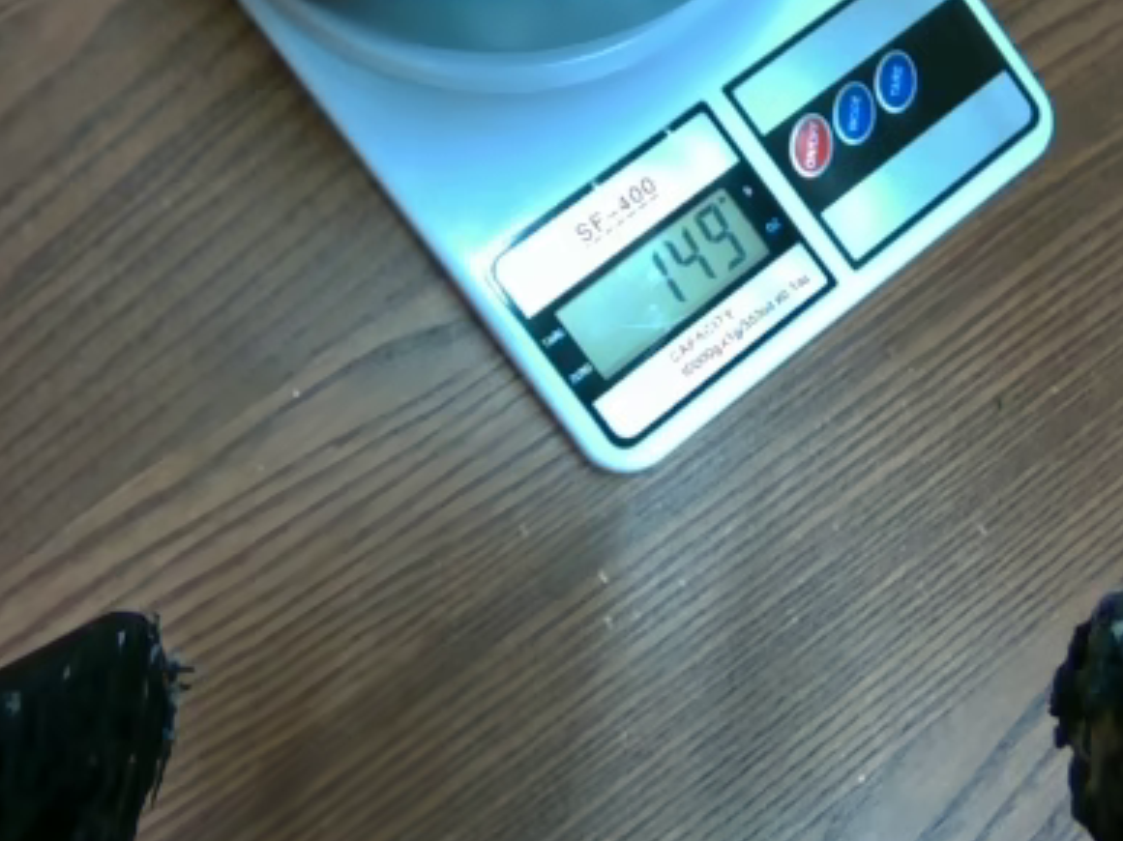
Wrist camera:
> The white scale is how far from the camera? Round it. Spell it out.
twenty-three centimetres
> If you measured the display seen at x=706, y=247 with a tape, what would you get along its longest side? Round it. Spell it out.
five centimetres
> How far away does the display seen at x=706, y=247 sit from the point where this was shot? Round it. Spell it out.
twenty-three centimetres
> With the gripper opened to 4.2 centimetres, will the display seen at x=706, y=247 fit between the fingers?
yep
